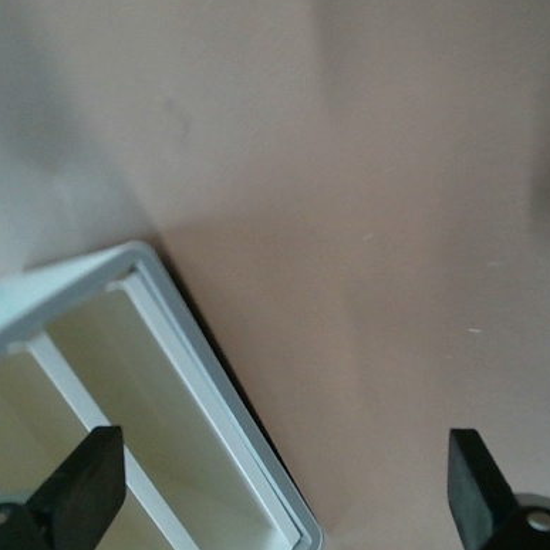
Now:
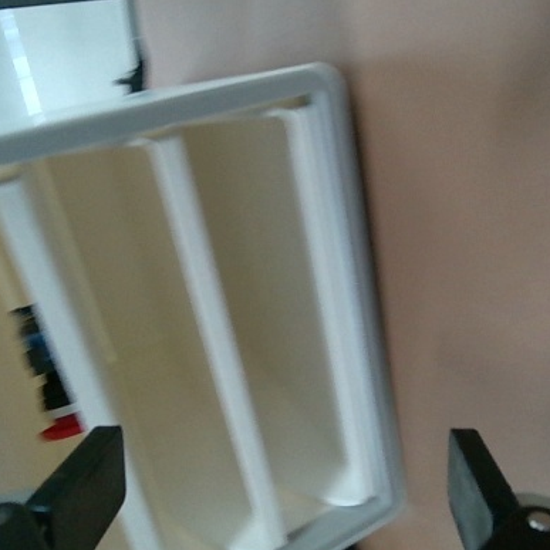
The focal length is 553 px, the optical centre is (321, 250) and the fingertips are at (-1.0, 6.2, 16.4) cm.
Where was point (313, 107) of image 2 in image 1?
[137, 272]
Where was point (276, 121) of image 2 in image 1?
[116, 292]
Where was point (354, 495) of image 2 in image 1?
[284, 546]
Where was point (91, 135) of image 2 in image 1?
out of view
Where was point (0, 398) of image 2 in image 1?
out of view
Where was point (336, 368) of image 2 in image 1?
[229, 454]
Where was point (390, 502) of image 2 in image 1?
[311, 539]
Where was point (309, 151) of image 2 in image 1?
[147, 306]
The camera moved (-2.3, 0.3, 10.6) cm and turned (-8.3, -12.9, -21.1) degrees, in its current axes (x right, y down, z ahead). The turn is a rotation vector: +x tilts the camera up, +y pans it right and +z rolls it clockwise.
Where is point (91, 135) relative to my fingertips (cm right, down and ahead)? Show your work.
Same point in image 1: out of view, so can't triangulate
Depth ≈ 22.0 cm
Right of the camera = (x − centre x) × depth / focal length = (91 − 321) × 22.0 / 553 = -9.2 cm
Down from the camera = (y − centre y) × depth / focal length = (135 − 250) × 22.0 / 553 = -4.6 cm
From the fingertips = (right, down, depth) − fingertips = (-9.2, -4.6, 22.0) − (-1.0, 6.2, 16.4) = (-8.2, -10.8, 5.6) cm
Is that point where the fingertips would close? no
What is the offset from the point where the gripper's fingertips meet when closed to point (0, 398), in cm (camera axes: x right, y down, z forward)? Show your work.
Same point in image 1: out of view, so can't triangulate
Depth ≈ 33.5 cm
Right of the camera ≈ -19.7 cm
Down from the camera ≈ 9.1 cm
From the fingertips = (right, down, depth) − fingertips = (-19.7, 9.1, 33.5) − (-1.0, 6.2, 16.4) = (-18.7, 2.9, 17.1) cm
Is that point where the fingertips would close? no
